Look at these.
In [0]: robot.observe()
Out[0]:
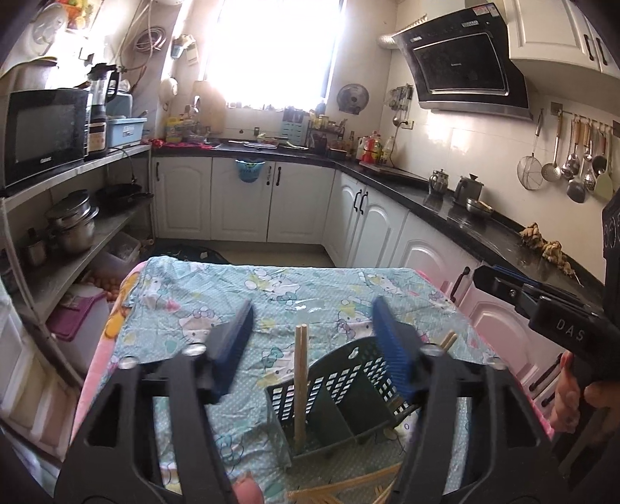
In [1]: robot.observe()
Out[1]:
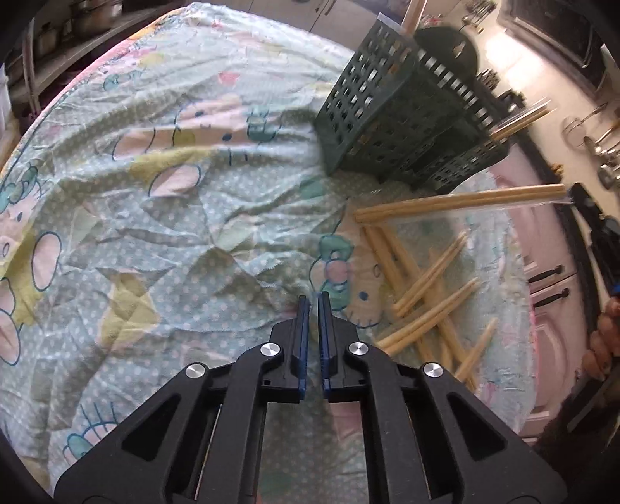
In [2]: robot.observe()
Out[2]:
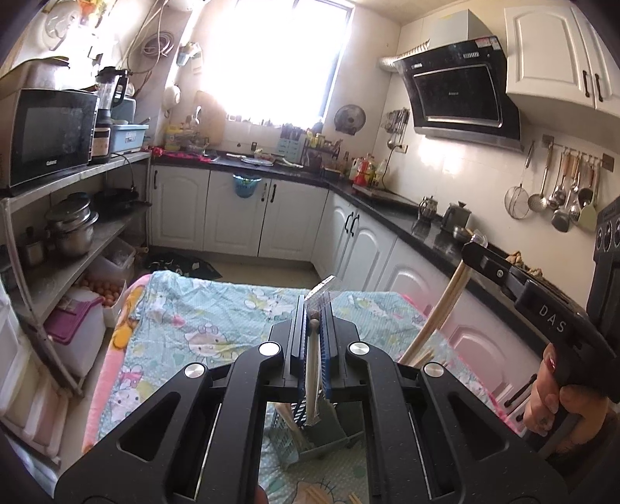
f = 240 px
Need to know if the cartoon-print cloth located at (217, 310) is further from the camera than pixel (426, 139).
No
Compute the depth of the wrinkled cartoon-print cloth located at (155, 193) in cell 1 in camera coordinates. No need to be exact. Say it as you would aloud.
Five inches
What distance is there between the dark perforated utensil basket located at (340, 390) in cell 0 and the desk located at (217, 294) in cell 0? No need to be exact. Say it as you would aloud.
Twelve inches
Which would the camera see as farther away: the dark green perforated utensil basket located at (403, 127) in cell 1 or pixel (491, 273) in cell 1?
Pixel (491, 273) in cell 1
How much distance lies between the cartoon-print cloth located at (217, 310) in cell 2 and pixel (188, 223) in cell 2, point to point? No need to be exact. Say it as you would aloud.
Forty-eight inches
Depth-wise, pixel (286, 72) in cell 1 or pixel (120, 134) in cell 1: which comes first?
Pixel (120, 134) in cell 1
